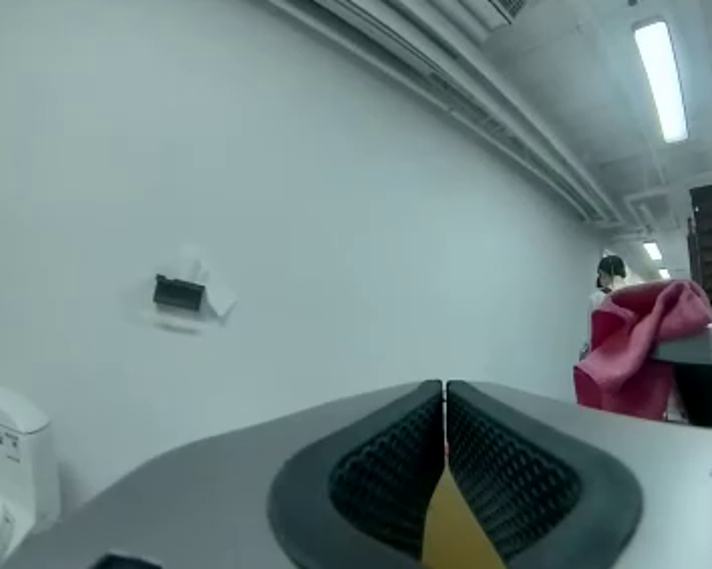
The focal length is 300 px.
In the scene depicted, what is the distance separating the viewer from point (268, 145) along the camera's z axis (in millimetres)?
1248

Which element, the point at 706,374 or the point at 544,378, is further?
the point at 544,378

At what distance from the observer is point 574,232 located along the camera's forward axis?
2851mm

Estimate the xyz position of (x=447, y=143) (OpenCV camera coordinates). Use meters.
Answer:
(0.576, -0.938, 1.804)

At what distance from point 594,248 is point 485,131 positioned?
8.934ft

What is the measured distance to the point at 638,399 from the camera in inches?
7.04

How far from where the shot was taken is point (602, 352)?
19.1 centimetres

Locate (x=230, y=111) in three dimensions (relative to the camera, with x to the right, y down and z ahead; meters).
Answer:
(-0.561, -0.690, 1.161)

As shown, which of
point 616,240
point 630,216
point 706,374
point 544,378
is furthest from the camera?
point 616,240

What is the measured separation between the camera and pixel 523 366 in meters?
2.16

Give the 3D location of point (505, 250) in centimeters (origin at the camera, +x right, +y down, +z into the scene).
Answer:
(112.4, -24.2, 209.3)

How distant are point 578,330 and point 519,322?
132.6 centimetres

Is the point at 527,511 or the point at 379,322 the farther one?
the point at 379,322

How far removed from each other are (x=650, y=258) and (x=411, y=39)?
206.34 inches

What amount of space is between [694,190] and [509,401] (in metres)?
4.34

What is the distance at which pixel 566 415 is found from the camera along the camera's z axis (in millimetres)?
72

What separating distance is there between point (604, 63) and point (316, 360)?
250.5 cm

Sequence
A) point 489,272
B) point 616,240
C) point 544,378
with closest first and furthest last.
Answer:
point 489,272, point 544,378, point 616,240

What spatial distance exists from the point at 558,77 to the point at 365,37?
1393mm

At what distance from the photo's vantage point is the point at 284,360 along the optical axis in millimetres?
1286

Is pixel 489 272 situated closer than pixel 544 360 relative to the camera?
Yes

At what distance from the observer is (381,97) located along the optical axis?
5.048 ft

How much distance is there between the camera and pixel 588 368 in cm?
19.2
